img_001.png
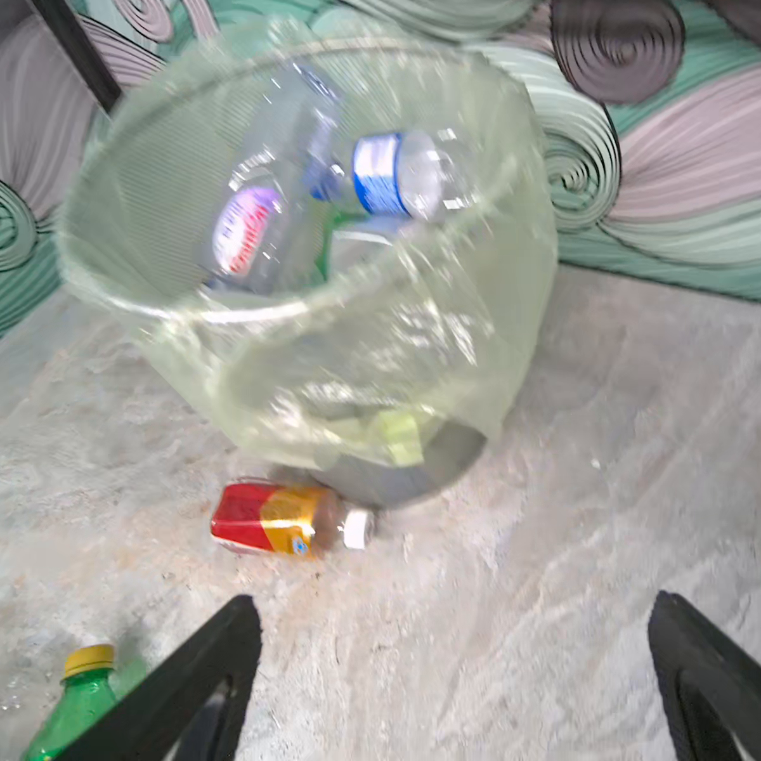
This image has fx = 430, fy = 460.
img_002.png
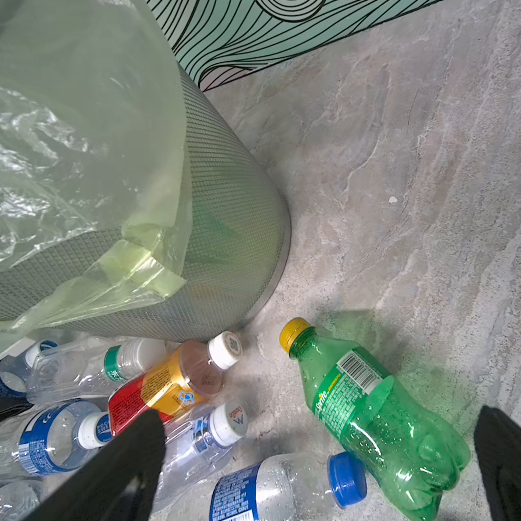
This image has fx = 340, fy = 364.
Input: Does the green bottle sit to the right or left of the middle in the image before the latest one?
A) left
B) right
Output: A
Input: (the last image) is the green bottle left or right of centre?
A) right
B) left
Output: A
